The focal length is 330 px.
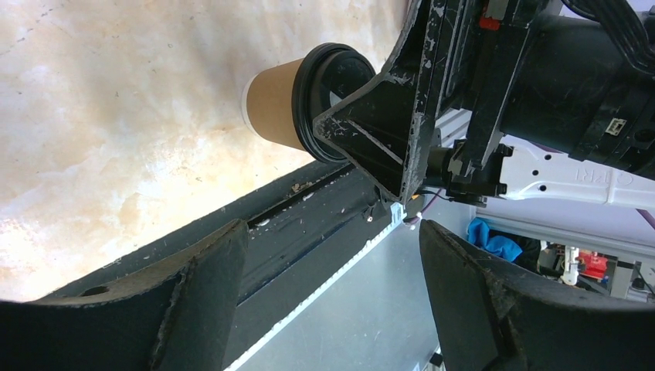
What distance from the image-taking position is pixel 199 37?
257 millimetres

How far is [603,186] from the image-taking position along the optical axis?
345 millimetres

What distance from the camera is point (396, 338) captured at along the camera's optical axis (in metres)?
0.58

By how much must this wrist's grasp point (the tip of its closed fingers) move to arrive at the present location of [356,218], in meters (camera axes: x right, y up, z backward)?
(0.031, -0.024, -0.293)

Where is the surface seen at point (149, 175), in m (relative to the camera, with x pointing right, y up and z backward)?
(-0.136, 0.007, -0.245)

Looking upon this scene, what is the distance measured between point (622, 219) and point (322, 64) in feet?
2.29

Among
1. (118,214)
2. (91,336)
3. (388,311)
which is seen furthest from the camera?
(388,311)

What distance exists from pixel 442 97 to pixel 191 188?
21.5cm

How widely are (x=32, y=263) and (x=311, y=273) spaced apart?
253 millimetres

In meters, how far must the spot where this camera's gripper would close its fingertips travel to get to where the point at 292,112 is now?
0.11

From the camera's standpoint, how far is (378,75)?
147 millimetres

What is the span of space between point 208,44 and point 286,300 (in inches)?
10.32

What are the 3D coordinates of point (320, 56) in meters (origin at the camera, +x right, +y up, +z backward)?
(-0.009, 0.090, -0.232)

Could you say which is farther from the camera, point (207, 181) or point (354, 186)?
point (354, 186)

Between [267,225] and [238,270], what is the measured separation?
202 millimetres

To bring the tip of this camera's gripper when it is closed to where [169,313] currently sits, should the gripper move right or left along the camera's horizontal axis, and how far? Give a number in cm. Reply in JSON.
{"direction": "left", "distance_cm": 3.9}

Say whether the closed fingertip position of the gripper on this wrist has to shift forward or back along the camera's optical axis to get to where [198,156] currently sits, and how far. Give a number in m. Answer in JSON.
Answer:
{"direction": "forward", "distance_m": 0.123}

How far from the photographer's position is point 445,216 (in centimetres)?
67.8

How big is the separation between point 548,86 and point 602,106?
0.02 meters

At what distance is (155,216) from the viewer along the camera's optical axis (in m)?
0.25

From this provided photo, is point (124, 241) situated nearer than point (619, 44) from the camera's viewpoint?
No

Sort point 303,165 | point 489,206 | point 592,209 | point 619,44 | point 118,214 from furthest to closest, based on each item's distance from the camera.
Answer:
point 489,206 → point 592,209 → point 303,165 → point 118,214 → point 619,44

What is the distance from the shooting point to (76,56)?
0.20 m

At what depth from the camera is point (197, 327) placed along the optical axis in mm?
95

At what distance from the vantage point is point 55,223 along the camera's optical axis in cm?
20.7

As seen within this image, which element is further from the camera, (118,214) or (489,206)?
(489,206)

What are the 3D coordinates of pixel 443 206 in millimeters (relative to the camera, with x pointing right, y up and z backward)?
(221, -42, -665)
